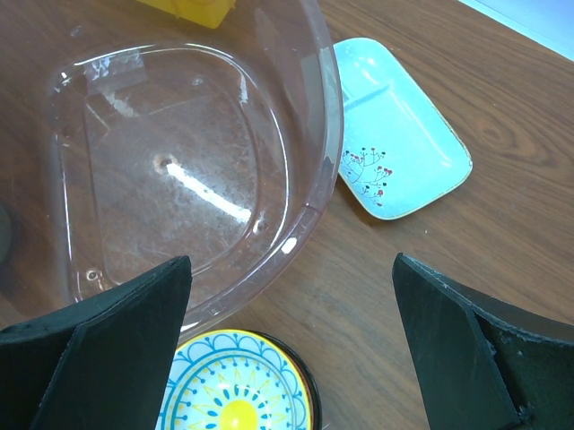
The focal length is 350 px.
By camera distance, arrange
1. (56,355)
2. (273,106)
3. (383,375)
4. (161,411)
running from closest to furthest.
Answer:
1. (56,355)
2. (161,411)
3. (383,375)
4. (273,106)

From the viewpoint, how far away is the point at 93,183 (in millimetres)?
398

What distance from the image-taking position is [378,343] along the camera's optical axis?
34.2 centimetres

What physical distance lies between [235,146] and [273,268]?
230mm

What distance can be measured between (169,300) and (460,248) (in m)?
0.327

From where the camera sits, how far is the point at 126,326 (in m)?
0.093

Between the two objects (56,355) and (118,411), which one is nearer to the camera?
(56,355)

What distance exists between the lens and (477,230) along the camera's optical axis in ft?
1.224

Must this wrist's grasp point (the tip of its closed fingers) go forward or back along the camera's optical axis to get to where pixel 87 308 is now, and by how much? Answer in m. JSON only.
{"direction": "back", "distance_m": 0.061}

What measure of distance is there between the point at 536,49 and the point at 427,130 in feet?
0.664

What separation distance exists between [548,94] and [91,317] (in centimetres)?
52.1

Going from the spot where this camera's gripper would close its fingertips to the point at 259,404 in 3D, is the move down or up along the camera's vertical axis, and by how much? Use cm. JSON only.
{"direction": "down", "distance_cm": 12.6}

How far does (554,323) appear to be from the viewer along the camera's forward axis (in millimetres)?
76

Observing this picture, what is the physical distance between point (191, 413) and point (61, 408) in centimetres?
24.0

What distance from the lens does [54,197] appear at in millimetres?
394

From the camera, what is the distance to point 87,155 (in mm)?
408

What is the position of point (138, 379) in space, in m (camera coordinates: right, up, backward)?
(-0.044, -0.045, -0.100)

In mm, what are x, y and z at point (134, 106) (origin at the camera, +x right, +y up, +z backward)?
(-195, 140, -427)

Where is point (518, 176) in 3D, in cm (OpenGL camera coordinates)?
(25.1, 5.0, -39.1)

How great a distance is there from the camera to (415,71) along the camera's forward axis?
0.434m

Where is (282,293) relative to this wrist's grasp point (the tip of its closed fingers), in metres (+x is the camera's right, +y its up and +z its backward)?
(-0.011, -0.056, -0.209)

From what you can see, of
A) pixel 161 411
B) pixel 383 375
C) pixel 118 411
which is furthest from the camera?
pixel 383 375

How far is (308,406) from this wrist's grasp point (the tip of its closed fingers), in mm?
135

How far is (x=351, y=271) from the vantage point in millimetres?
363

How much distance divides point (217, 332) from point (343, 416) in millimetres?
152

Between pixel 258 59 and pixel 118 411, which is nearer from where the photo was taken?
pixel 118 411

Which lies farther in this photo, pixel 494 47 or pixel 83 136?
pixel 494 47
